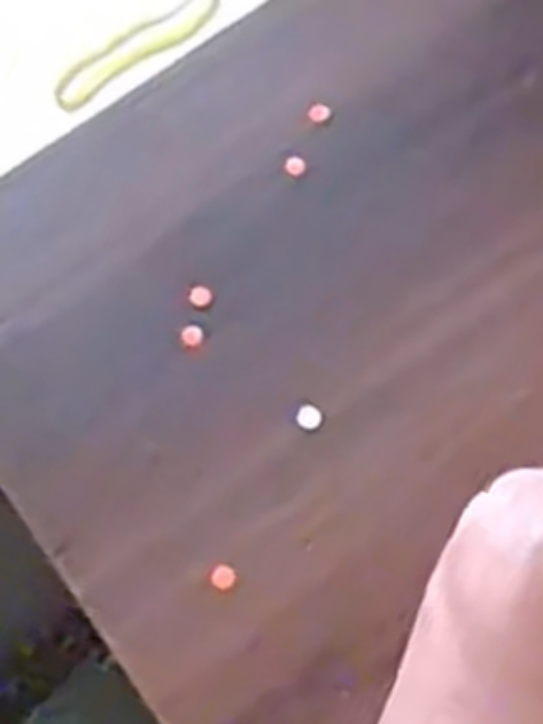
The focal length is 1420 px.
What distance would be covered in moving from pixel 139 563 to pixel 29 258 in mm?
83

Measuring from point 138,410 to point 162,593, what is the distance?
0.144ft

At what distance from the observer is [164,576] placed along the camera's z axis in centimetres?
33.2

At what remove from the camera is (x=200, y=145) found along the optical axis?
0.369 metres

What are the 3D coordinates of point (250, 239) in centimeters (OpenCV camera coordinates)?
(-0.5, -3.1, 36.0)

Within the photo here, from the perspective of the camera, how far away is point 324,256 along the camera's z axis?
359 mm

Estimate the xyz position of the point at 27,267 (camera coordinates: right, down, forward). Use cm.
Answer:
(-6.2, -2.4, 35.9)

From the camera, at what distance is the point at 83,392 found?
34.8 cm

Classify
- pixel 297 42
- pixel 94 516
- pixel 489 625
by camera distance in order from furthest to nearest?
pixel 297 42
pixel 94 516
pixel 489 625

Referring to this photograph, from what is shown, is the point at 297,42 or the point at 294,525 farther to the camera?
the point at 297,42

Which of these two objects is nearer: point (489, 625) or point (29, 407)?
point (489, 625)

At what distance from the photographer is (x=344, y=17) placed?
384 mm

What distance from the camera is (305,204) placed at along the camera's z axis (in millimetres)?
364

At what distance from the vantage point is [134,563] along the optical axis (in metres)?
0.332

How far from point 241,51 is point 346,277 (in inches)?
2.89

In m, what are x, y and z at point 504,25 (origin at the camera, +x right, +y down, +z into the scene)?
(0.064, -0.091, 0.380)

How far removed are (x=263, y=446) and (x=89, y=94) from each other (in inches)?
4.23

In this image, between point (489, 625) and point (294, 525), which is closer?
point (489, 625)

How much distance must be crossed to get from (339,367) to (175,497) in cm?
5.1

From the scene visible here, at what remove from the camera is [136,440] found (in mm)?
344

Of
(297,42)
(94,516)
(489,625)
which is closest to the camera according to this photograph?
(489,625)

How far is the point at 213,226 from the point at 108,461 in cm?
6.6

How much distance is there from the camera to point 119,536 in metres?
0.334
